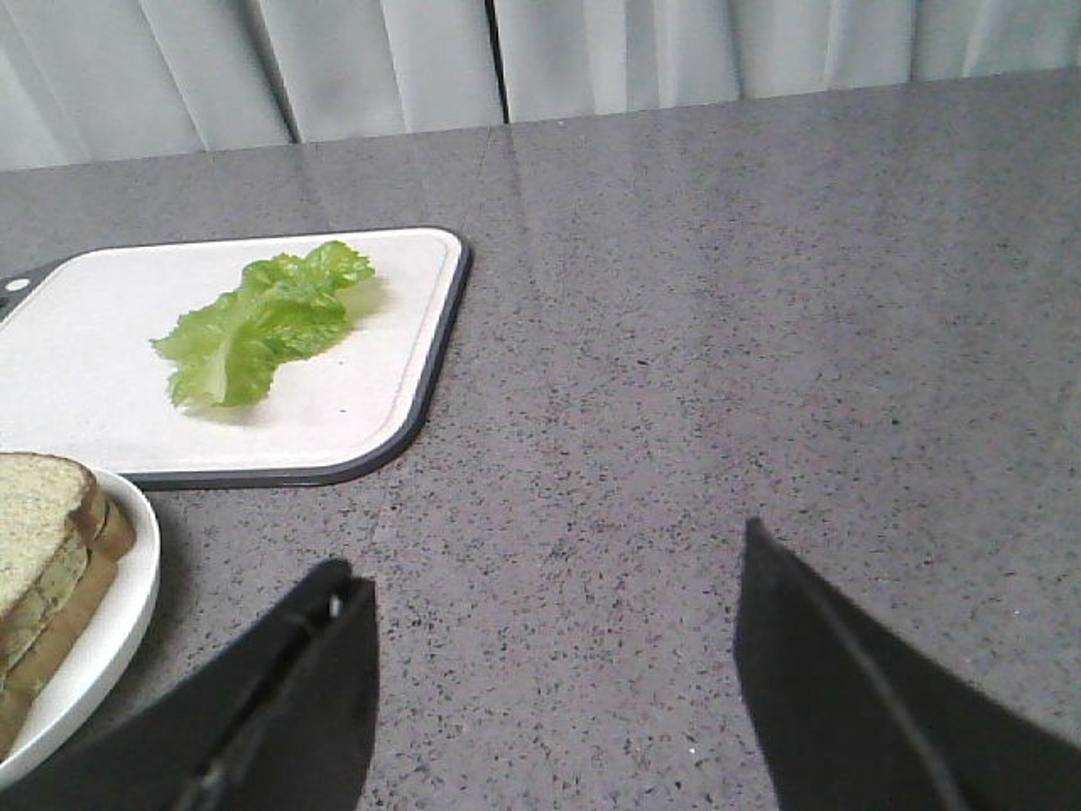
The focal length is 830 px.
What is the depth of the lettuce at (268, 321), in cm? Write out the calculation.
Physical size: about 13.7 cm
Edge pixels: (171, 396), (356, 254)
Size in pixels = sqrt((356 - 171)^2 + (396 - 254)^2) = 233 px
Depth = focal length * physical size / size in pixels = 830 * 13.7 / 233 = 48.8 cm
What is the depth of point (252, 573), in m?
0.361
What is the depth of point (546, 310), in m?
0.492
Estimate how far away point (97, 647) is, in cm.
33.2
